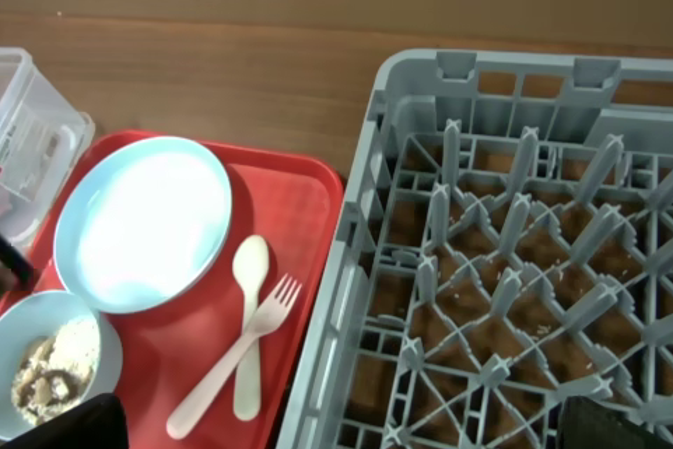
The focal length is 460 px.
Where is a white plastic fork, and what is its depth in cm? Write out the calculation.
Pixel: (273, 309)
Endpoints: (171, 436), (297, 281)
Span in pixels = √((297 - 171)² + (436 - 281)²) = 200 px
Real span ≈ 15.7 cm
Depth = focal length × real span / span in pixels = 460 × 15.7 / 200 = 36.1 cm
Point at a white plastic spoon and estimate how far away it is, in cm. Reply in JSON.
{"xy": [252, 253], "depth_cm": 40.3}
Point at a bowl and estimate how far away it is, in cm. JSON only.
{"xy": [34, 319], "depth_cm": 39.4}
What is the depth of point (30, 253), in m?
0.447
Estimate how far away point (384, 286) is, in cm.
36.6
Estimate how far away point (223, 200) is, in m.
0.434
